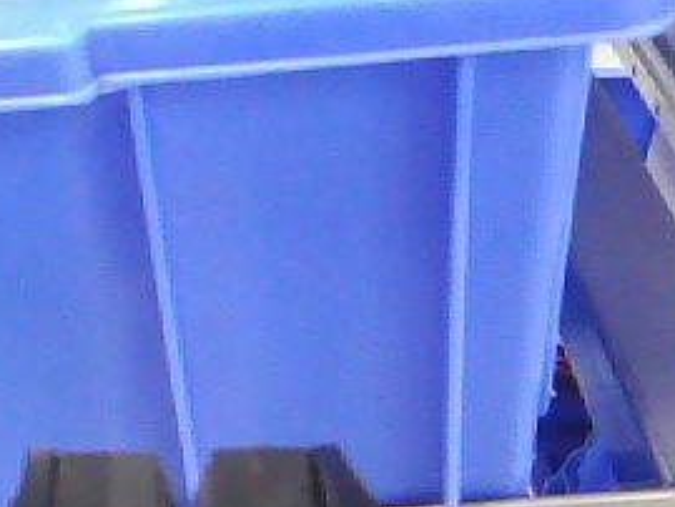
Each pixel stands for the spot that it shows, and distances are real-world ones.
need distance the spot at pixel 74,367 to the spot at pixel 18,302 ~24 mm
Can you measure the spot at pixel 171,179 to the spot at pixel 144,410? ~70 mm
From where this photo was taken, how far away is the spot at pixel 18,302? ~281 mm
Does the camera see the spot at pixel 267,468 from a shorter distance than the spot at pixel 74,367? yep
From this vantage point, how far off is the spot at pixel 171,179? ~265 mm
What's the as-the-crow-flies distance from the spot at pixel 96,262 to the spot at pixel 312,254? ~49 mm
